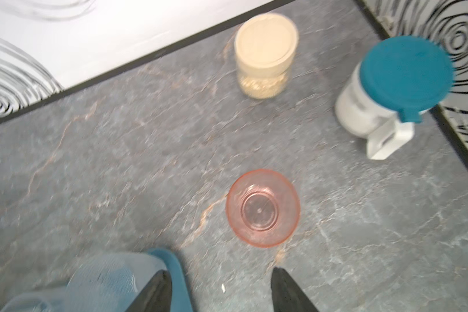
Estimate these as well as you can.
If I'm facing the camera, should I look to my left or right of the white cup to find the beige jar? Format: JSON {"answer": "right"}
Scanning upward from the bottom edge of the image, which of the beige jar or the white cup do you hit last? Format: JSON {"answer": "the beige jar"}
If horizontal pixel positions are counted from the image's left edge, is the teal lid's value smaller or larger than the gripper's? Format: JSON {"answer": "larger"}
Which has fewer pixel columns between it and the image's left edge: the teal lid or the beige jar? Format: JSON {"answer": "the beige jar"}
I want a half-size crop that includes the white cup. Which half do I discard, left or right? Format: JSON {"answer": "left"}
